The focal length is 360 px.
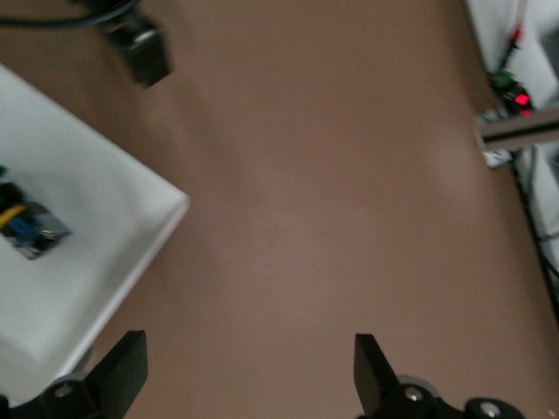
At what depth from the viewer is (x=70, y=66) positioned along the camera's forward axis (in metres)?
0.376

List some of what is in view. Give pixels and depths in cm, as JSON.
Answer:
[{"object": "button", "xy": [14, 216], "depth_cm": 26.6}, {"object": "white drawer", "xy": [82, 285], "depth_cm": 32.1}]

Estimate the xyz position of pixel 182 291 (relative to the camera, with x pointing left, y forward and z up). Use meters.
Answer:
(0.113, 0.413, -0.096)

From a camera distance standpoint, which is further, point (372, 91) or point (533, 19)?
point (533, 19)

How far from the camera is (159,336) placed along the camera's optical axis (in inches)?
16.10

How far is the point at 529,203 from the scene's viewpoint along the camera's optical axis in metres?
0.522

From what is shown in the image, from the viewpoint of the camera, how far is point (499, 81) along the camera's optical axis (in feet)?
1.627

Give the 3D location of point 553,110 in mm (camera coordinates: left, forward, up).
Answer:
(-315, 408, 114)

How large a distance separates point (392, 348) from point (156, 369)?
306mm

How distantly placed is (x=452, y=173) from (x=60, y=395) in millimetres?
503

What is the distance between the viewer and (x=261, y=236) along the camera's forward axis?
1.412ft

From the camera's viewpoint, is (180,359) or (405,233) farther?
(405,233)

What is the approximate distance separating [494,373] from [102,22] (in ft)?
2.107

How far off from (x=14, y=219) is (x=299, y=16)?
0.371 meters

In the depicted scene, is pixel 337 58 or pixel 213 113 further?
pixel 337 58

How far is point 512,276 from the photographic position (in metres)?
0.520

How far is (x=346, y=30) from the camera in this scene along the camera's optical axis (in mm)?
447

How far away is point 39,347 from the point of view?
0.310 m
